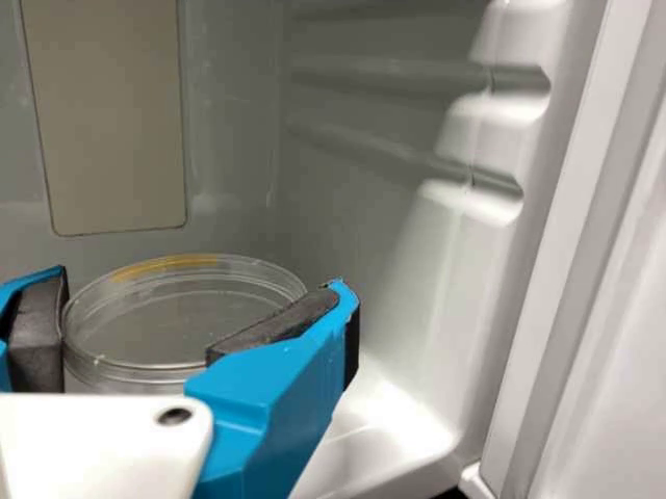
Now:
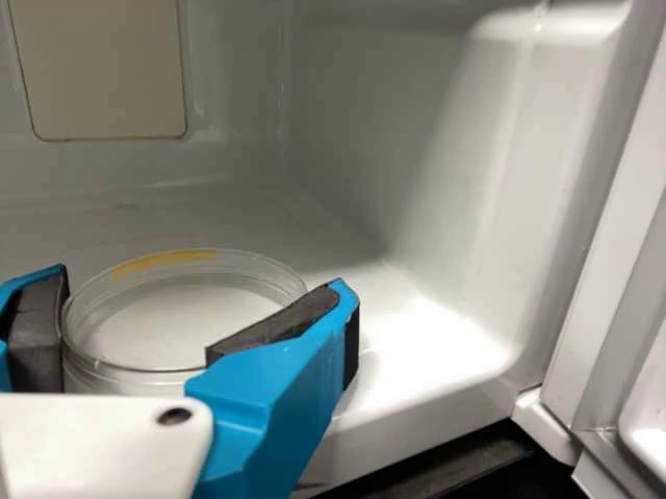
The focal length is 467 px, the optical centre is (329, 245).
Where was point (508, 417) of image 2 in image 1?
[455, 486]
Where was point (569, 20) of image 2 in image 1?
[484, 202]
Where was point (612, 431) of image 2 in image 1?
[527, 498]
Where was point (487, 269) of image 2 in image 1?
[436, 367]
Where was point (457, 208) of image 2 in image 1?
[413, 316]
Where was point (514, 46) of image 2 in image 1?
[449, 211]
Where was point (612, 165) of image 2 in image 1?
[516, 305]
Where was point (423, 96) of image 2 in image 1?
[385, 225]
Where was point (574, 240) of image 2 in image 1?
[495, 353]
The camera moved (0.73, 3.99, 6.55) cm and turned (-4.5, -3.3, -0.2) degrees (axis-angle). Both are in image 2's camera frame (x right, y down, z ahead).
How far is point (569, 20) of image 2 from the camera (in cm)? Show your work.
In image 1: (484, 202)
Lens distortion: small
Corrected for the turn = (484, 202) rotated by (4.5, 3.3, 0.2) degrees = (517, 164)
Parallax in y = 164 - 20 = 144 px
Pixels from centre = 164 - 245 = -81 px
Depth = (focal length * move down - pixels from centre * move ahead) / parallax = (467 * 3.99 - (-81) * 6.55) / 144 = (1863.33 - (-530.55)) / 144 = 2393.88 / 144 = 16.6 cm
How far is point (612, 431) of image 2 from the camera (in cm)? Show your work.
In image 1: (527, 498)
Lens distortion: small
Corrected for the turn = (527, 498) rotated by (4.5, 3.3, 0.2) degrees = (550, 459)
Parallax in x = 550 - 612 = -62 px
Pixels from centre = 550 - 329 = 221 px
Depth = (focal length * move right - pixels from centre * move ahead) / parallax = (467 * 0.73 - 221 * 6.55) / (-62) = (340.91 - 1447.55) / (-62) = -1106.64 / (-62) = 17.8 cm
